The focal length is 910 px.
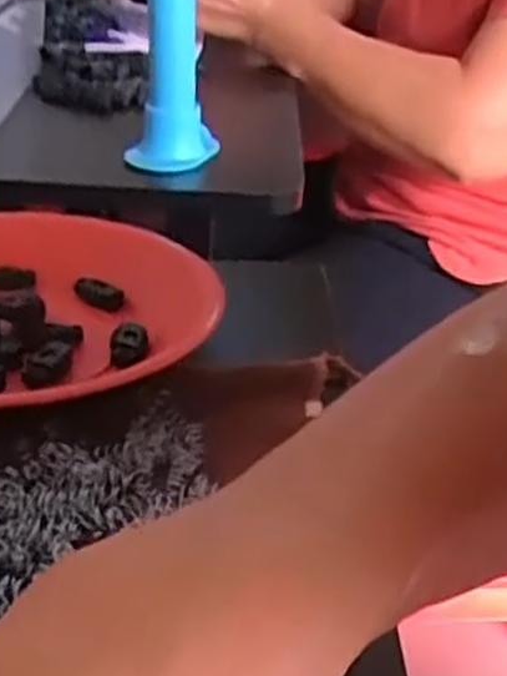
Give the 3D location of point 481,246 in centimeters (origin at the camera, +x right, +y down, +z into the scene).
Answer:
(22.9, -8.7, 95.5)

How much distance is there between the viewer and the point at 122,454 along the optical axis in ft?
1.118

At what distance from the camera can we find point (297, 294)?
99.1cm

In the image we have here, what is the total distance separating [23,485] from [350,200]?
0.782m

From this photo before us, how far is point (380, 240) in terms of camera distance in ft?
3.280

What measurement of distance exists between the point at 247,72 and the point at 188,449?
68.5 cm

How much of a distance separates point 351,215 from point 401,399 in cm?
85.4

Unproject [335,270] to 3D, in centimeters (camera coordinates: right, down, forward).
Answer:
(8.6, -6.6, 98.7)

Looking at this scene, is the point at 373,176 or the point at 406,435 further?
the point at 373,176

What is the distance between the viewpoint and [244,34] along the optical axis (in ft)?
3.112

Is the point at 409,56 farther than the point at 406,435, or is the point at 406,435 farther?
the point at 409,56

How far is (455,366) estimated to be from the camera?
8.80 inches

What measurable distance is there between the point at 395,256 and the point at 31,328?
629mm

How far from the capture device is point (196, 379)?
1.242ft

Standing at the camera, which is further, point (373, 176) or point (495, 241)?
point (373, 176)

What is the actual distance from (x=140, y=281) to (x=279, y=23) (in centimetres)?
53.2

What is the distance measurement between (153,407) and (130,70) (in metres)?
0.541

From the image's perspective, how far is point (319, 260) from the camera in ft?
3.260

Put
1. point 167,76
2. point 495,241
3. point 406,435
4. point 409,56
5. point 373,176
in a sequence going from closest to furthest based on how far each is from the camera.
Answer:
point 406,435, point 167,76, point 409,56, point 495,241, point 373,176

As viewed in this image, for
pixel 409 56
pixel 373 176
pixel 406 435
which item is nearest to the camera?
pixel 406 435

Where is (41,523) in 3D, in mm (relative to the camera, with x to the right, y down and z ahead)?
(-72, 63, 303)

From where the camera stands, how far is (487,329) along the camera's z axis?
240 millimetres

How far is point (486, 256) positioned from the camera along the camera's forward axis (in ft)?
3.098
